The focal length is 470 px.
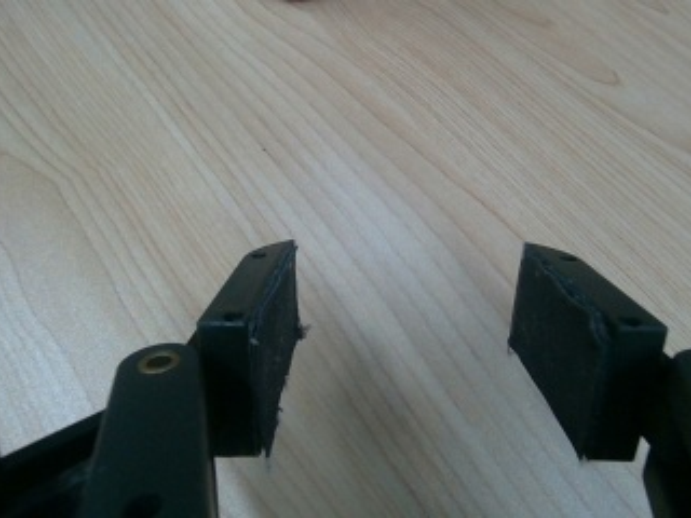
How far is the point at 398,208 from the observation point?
164mm

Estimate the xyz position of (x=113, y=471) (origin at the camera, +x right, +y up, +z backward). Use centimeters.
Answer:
(-2.5, -2.3, -5.0)

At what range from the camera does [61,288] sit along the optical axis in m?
0.142

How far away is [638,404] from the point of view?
71mm

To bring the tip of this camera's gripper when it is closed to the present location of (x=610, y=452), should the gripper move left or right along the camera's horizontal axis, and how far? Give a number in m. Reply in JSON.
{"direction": "right", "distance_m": 0.031}

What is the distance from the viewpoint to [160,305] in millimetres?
143

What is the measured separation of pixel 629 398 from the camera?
71 millimetres

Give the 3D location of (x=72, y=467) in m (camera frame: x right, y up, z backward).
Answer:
(-0.037, -0.028, -0.065)

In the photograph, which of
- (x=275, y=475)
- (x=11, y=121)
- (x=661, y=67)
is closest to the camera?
(x=275, y=475)

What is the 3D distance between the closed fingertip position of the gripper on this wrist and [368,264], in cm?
4.2

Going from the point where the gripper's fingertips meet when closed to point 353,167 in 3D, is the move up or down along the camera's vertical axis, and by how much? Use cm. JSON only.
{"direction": "up", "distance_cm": 4.0}

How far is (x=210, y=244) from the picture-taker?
15.3 cm

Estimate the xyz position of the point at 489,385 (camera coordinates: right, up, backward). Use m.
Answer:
(0.043, -0.038, -0.139)

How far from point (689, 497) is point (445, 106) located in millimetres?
158

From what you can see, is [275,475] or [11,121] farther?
[11,121]

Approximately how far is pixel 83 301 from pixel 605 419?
138mm

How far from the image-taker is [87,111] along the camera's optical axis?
17.2cm

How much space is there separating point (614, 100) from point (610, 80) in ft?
0.038

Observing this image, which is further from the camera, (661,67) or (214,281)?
(661,67)

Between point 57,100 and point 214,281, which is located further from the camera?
point 57,100

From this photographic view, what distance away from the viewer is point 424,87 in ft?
0.627

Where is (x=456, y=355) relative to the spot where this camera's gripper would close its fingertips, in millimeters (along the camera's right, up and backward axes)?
(22, -23, -31)

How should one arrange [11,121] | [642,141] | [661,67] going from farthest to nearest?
1. [661,67]
2. [642,141]
3. [11,121]

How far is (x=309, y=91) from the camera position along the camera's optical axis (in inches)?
7.27

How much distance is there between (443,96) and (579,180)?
0.206ft

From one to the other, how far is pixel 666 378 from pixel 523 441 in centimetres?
7.4

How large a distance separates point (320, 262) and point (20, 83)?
0.132 metres
